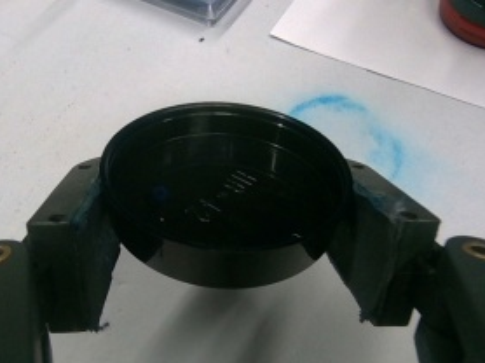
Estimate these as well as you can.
Q: the round black lid, width
I need it in m.
A: About 0.054 m.
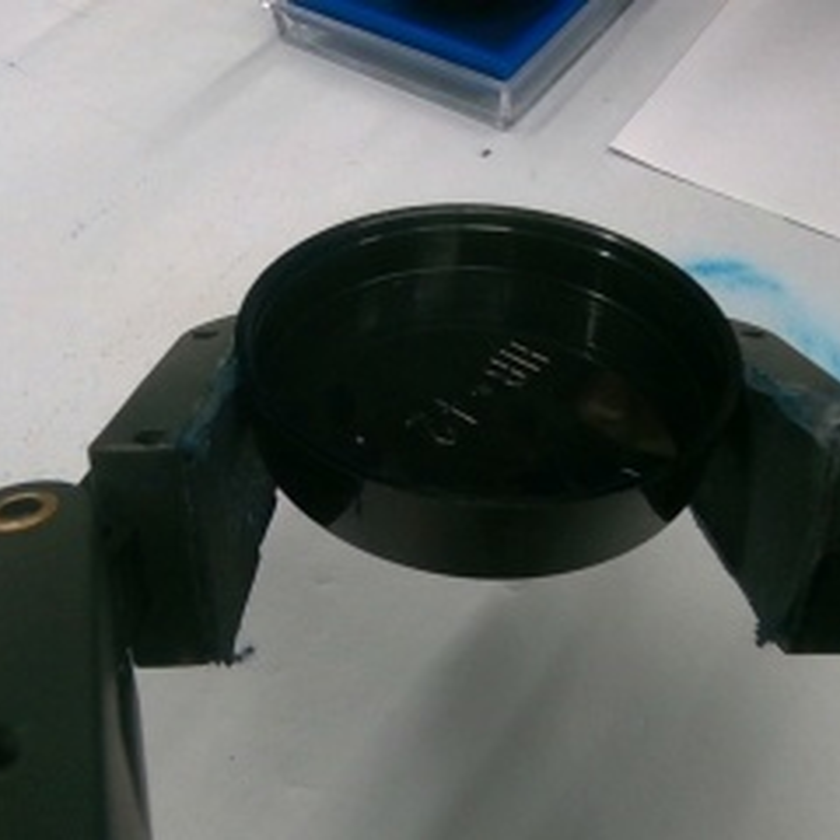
Q: the black lid, width
I need it in m.
A: About 0.059 m.
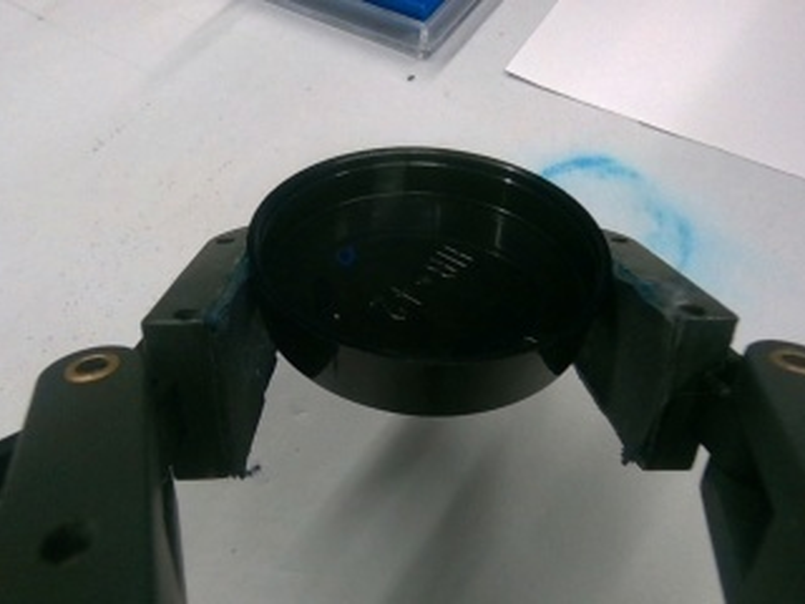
Q: the shallow round black plastic cap, width
I need it in m.
A: About 0.057 m.
